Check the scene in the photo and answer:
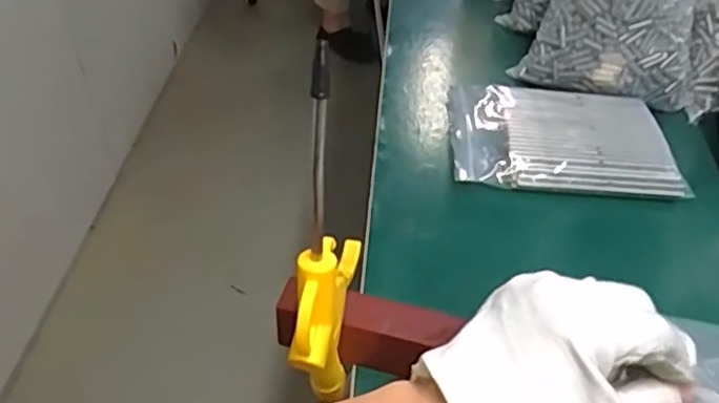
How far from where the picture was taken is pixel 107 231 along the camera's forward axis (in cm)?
158.6

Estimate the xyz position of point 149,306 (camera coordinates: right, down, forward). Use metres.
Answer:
(-0.507, 0.255, 1.599)

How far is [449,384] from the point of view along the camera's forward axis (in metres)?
0.26

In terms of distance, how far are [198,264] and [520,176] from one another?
48.29 inches

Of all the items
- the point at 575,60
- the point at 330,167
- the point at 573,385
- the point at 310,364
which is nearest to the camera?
the point at 573,385

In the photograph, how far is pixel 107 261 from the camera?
1580mm

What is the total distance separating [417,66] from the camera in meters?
0.68

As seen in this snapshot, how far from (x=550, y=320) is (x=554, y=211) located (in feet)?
1.11

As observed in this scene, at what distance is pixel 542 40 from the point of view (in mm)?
644

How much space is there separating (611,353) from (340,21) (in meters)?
2.09

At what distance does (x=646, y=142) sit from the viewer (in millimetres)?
572

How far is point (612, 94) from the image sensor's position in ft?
2.07

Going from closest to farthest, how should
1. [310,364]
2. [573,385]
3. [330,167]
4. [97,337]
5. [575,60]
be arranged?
[573,385] < [310,364] < [575,60] < [97,337] < [330,167]

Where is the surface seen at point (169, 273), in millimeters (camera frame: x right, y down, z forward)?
(-464, 176, 1619)

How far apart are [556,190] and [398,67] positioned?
22.9cm

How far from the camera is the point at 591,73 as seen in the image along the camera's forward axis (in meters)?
0.62

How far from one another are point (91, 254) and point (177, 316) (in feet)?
0.81

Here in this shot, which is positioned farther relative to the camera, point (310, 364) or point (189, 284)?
point (189, 284)

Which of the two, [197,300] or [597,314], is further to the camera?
[197,300]

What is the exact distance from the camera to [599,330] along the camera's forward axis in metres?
0.24

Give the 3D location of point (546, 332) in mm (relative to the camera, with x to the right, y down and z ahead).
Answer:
(70, 49, 247)

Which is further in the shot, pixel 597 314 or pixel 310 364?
pixel 310 364

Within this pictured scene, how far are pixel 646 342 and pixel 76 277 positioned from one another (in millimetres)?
1515
